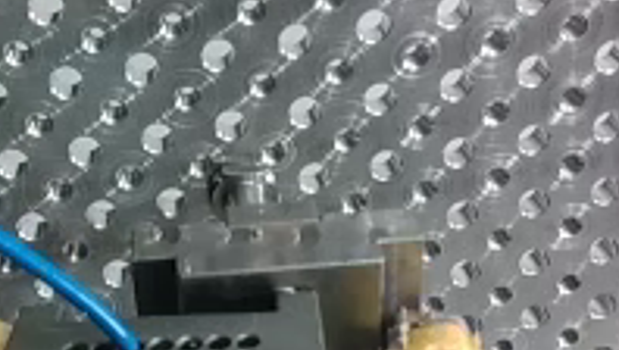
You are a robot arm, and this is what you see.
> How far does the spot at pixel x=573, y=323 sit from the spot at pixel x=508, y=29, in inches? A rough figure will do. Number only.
4
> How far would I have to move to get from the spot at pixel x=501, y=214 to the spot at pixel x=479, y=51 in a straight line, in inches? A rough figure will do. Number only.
2
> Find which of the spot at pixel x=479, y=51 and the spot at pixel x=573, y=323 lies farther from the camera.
spot at pixel x=573, y=323
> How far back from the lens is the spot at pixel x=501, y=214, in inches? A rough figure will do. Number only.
11
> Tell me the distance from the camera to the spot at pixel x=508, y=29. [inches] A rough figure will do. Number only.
10
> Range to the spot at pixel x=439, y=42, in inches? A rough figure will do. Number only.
10
